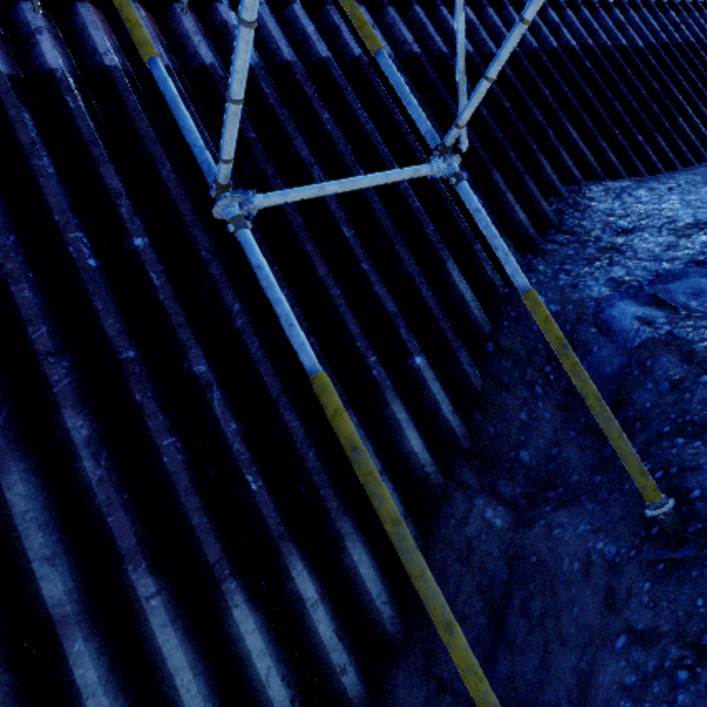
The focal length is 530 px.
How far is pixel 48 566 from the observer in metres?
3.79

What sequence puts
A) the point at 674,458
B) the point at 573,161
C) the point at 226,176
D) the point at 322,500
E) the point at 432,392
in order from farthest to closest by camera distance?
1. the point at 573,161
2. the point at 432,392
3. the point at 322,500
4. the point at 674,458
5. the point at 226,176

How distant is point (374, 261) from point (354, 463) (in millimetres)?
3802

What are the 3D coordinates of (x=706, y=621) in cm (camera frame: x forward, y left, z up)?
(237, -169, -128)

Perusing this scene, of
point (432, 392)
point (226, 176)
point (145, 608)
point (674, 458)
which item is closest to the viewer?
point (226, 176)

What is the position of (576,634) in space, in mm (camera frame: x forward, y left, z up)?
(3115, -1380, -1733)

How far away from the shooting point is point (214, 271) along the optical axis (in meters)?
5.09

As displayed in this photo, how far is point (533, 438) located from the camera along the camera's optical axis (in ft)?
15.8

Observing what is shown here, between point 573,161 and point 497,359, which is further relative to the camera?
point 573,161

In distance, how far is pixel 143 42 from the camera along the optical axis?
3.00m

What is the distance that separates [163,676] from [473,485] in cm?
283

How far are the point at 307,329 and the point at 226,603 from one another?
243 cm

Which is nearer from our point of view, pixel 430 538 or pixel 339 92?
pixel 430 538

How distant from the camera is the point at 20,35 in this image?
221 inches

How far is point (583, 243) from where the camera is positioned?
20.7ft

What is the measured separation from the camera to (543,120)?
7.82 metres

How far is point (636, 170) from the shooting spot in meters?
8.19

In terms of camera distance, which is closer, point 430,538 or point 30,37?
point 430,538

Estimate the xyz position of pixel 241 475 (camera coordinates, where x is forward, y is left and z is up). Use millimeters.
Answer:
(4427, 898, -1004)

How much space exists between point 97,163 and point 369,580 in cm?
447

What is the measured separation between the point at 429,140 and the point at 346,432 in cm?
212

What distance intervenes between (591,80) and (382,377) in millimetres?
7201

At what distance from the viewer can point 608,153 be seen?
8.04m
